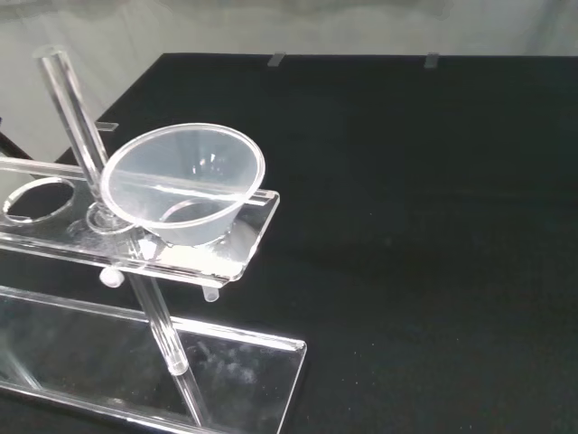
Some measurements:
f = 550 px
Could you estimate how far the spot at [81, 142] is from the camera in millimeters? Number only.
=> 311
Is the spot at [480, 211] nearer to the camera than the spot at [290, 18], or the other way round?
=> spot at [480, 211]
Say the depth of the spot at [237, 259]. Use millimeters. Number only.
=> 305
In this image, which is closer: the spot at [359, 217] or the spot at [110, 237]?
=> spot at [110, 237]
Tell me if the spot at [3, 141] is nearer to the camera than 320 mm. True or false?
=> False.
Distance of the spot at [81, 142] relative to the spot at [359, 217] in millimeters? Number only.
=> 337
